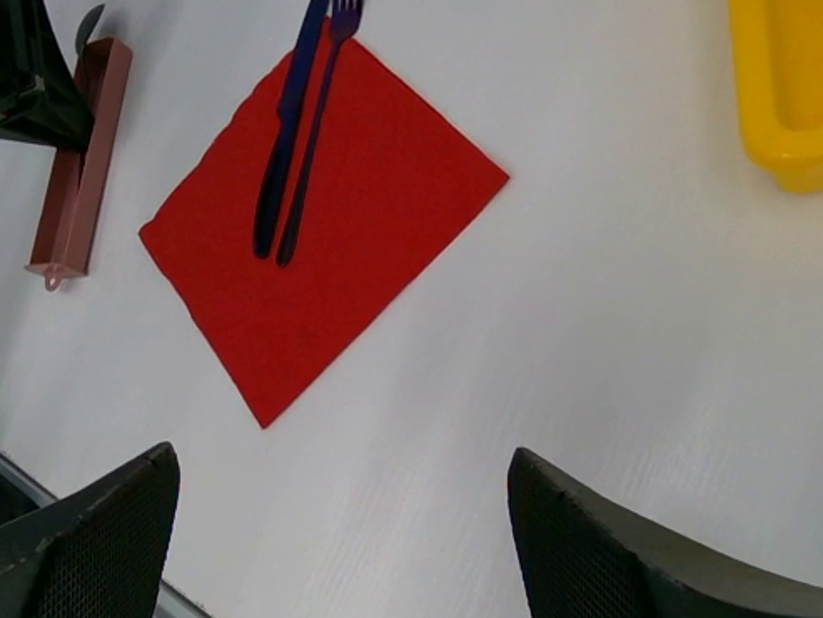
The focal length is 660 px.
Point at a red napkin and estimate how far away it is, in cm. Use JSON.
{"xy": [401, 182], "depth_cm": 37.5}
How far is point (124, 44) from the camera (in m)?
0.549
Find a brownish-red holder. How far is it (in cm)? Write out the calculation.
Position in the image: (59, 253)
Edges: (52, 289), (113, 39)
Span in the image = √((113 − 52)² + (289 − 39)²) = 257 px
Physical span ≈ 20.9 cm
Depth = focal length × physical span ÷ span in the image = 660 × 20.9 ÷ 257 = 53.7 cm
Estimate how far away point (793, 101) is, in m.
0.272
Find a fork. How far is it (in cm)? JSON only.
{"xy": [344, 24], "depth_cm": 42.1}
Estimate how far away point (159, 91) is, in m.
0.510
